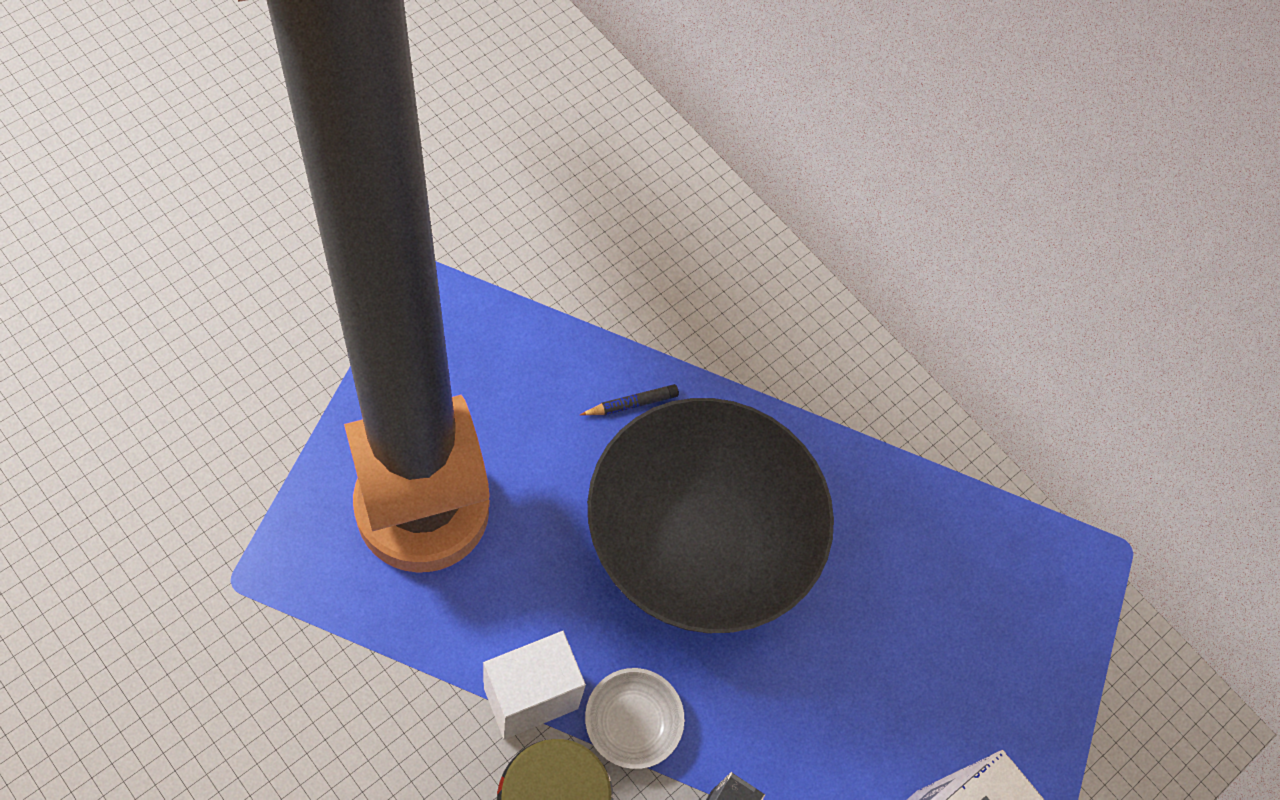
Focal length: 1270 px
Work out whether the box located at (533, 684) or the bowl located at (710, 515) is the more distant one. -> the bowl
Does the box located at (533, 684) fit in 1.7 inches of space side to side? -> nope
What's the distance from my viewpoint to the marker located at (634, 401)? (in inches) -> 43.6 inches
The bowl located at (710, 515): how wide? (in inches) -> 7.7 inches
